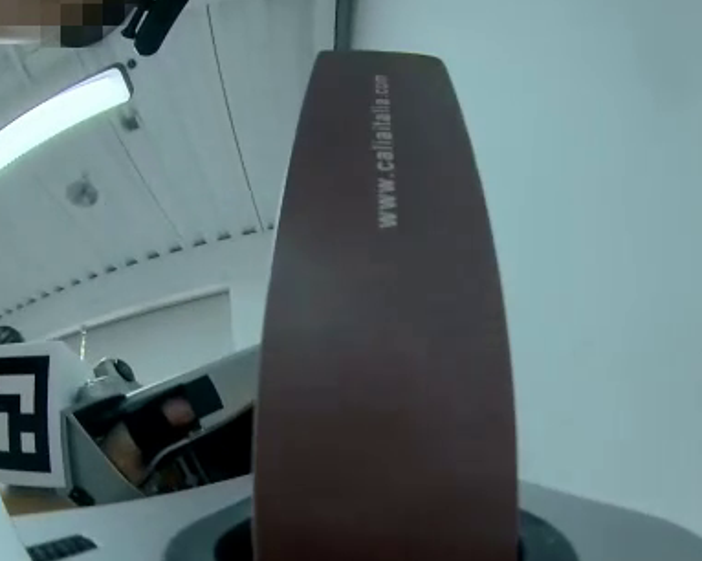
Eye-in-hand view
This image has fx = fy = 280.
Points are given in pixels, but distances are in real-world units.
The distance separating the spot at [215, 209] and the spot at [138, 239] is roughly 78cm.
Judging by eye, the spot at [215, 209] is 227cm from the camera.
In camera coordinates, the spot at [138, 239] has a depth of 220cm.
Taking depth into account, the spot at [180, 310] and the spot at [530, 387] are 276cm apart.
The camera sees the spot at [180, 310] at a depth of 241cm.
